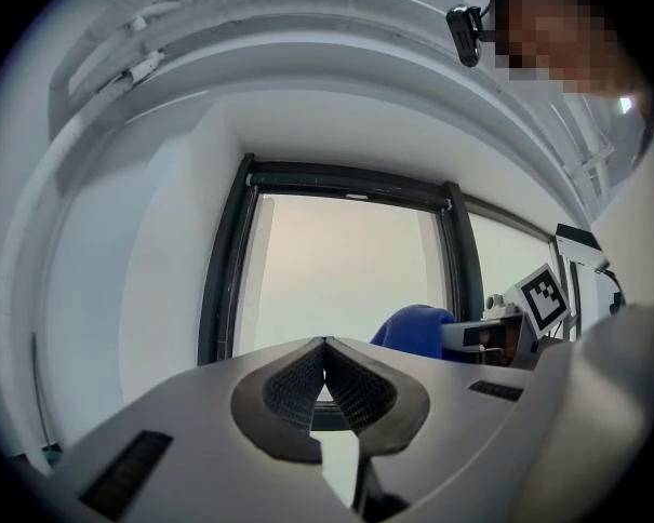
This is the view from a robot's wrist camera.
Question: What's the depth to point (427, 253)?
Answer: 25.3 in

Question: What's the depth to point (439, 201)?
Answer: 23.6 in

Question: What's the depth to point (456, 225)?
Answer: 23.1 in

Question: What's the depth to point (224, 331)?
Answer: 16.3 in

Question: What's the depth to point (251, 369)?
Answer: 2.4 in

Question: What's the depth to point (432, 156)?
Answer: 20.3 in

